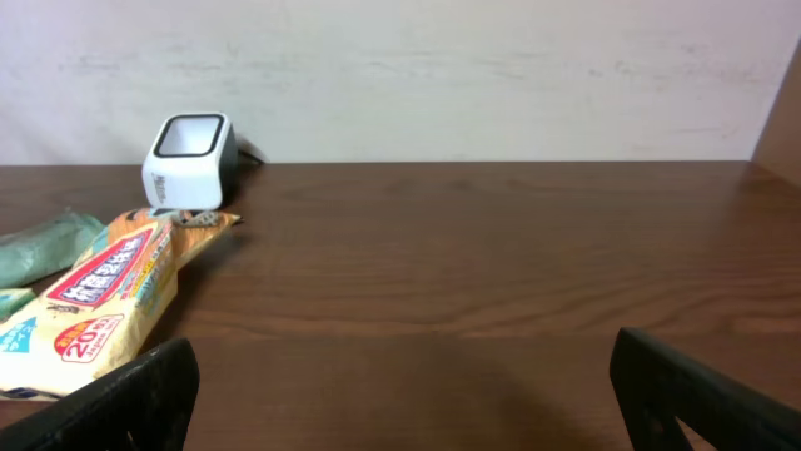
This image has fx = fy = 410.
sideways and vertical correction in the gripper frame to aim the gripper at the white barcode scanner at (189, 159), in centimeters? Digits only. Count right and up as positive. (-23.9, -5.4)
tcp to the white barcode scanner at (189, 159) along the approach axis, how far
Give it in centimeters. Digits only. 37.6
